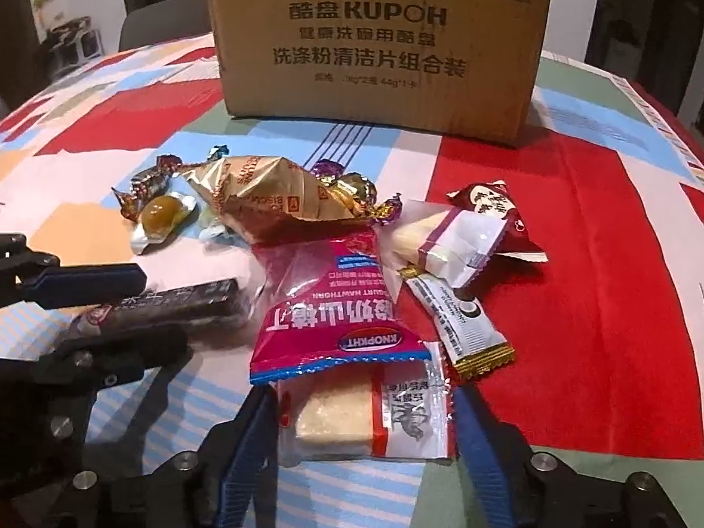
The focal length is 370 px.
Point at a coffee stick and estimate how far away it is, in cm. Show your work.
Pixel: (461, 327)
Endpoints: (437, 332), (482, 307)
Apparent span = sqrt((482 - 437)^2 + (332 - 307)^2) = 51 px
Actual span ≈ 2.0 cm
Depth = focal length * actual span / apparent span = 370 * 2.0 / 51 = 14.5 cm
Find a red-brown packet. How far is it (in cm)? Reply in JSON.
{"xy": [503, 220], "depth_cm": 15.4}
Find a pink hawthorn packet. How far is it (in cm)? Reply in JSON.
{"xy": [335, 309], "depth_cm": 12.2}
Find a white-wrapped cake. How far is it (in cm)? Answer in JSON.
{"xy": [449, 238], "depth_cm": 15.2}
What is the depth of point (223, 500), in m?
0.065
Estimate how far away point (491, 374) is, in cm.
13.2
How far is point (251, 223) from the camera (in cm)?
14.9
